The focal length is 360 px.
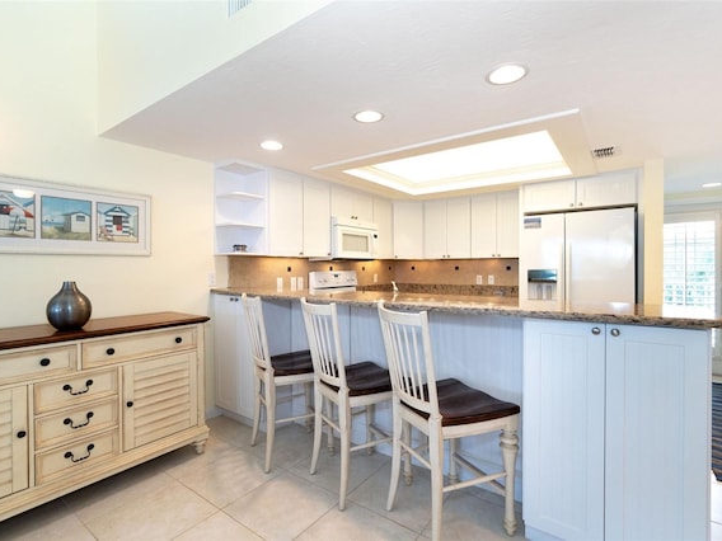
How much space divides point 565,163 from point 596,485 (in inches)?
100

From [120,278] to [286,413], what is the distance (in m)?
1.62

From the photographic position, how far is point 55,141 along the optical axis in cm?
229

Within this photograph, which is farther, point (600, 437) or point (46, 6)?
point (46, 6)

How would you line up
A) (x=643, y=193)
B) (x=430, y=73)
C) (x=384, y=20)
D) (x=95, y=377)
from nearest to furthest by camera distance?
(x=384, y=20)
(x=430, y=73)
(x=95, y=377)
(x=643, y=193)

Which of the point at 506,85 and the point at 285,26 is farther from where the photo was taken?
the point at 506,85

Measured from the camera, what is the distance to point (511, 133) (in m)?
2.34

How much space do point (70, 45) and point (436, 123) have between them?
7.97ft

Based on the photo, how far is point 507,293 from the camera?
4.58m

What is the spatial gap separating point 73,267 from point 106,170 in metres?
0.70

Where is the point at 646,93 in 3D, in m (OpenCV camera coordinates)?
(1.46, -0.91, 1.87)

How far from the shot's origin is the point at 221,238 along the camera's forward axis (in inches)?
128

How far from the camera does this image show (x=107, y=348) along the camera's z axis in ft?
6.70

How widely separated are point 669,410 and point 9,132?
3562 millimetres

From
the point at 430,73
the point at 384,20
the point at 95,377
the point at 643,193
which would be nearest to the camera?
the point at 384,20

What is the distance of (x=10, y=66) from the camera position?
2.13m

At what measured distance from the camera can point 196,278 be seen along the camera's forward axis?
3.05 m

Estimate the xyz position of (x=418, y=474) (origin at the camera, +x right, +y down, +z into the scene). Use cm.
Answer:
(35, 125, 224)

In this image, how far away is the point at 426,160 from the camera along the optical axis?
12.3ft

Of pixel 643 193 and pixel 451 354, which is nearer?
pixel 451 354

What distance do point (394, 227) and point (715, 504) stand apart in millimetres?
3735

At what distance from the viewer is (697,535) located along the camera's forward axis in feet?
4.42

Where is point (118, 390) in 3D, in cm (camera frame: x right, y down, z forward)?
(-139, 69, 208)
